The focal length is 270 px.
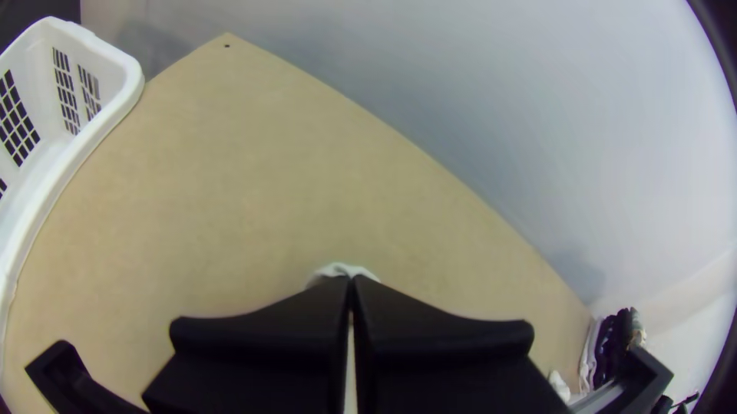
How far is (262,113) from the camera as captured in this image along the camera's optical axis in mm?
227

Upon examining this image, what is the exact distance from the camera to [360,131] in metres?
0.278

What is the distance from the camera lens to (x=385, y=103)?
41.3 cm

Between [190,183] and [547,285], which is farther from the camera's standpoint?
[547,285]

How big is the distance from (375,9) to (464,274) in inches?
14.45

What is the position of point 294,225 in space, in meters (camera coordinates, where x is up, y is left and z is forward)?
(-0.010, 0.042, 0.199)

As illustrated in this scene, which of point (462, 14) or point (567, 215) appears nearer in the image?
point (462, 14)

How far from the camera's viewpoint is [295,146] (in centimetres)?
22.9

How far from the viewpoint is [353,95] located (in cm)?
41.8

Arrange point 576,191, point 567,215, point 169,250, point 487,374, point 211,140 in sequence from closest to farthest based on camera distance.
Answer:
1. point 487,374
2. point 169,250
3. point 211,140
4. point 576,191
5. point 567,215

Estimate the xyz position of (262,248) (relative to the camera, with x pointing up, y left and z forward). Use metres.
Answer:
(-0.025, 0.062, 0.180)

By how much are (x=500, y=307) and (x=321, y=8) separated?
1.592 feet

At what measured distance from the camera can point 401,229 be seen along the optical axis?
0.813ft

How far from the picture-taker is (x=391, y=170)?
10.84 inches

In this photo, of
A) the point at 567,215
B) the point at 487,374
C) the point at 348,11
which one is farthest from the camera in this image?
the point at 567,215

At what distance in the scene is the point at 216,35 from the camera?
37.3cm

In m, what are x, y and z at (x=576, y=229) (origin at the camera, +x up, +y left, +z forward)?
(-0.041, -0.538, 0.456)

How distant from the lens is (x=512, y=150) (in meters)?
0.393

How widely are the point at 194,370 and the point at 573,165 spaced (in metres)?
0.558

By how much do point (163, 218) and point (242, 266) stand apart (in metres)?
0.067

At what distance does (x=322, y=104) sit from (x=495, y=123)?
0.288 metres

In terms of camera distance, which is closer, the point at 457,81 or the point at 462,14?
the point at 462,14

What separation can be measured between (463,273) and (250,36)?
1.613 ft
